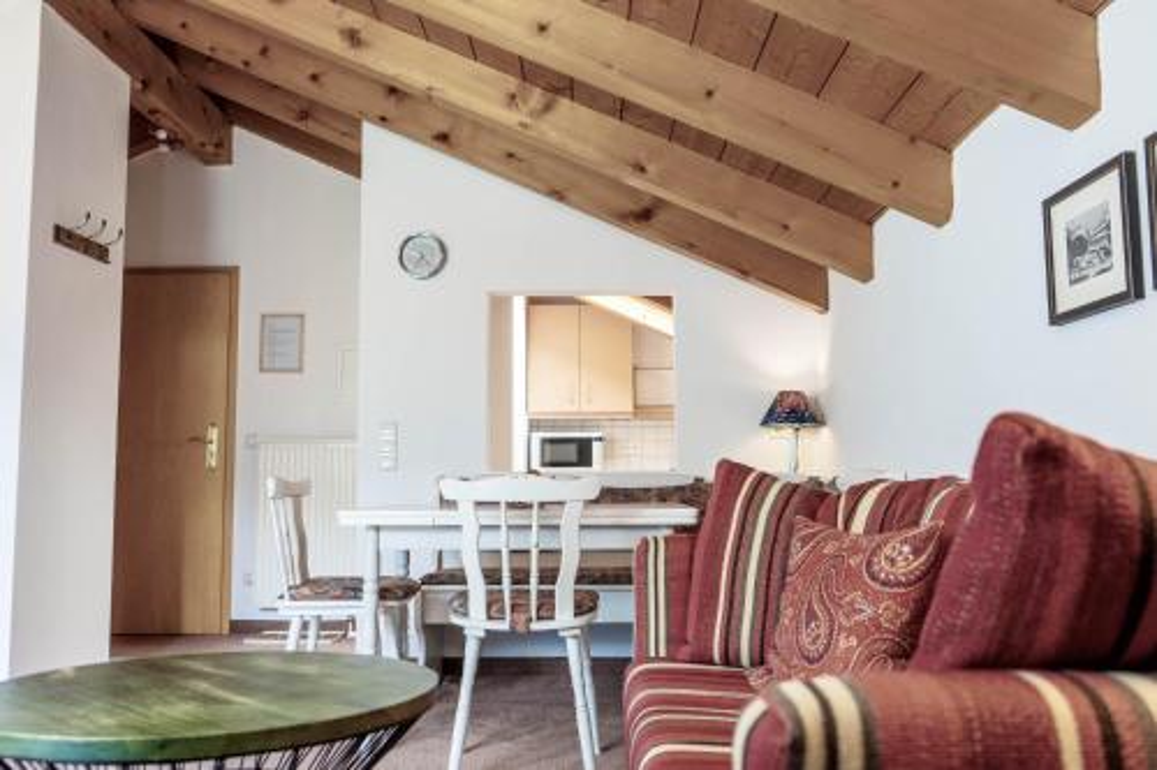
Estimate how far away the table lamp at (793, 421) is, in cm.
408.6
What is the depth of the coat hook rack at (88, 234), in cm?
371.3
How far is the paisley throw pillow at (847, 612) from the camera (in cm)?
146.9
